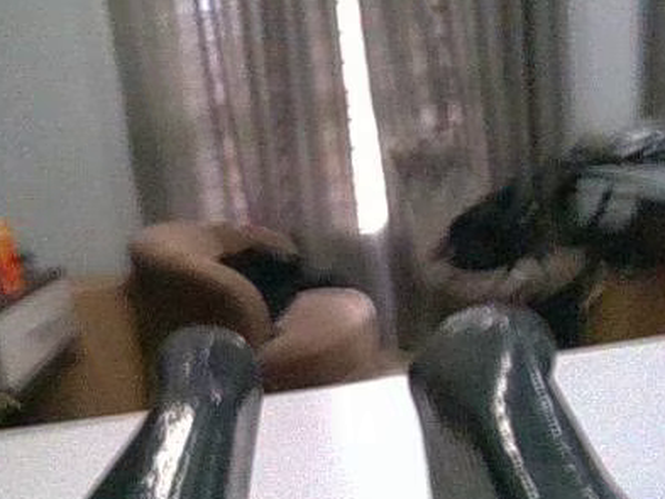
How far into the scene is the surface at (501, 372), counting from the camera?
3.1 inches
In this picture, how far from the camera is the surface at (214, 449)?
2.9 inches
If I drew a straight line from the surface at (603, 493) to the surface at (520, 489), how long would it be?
0.3 inches
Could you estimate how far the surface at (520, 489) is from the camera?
2.6 inches
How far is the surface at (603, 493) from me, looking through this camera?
2.7 inches
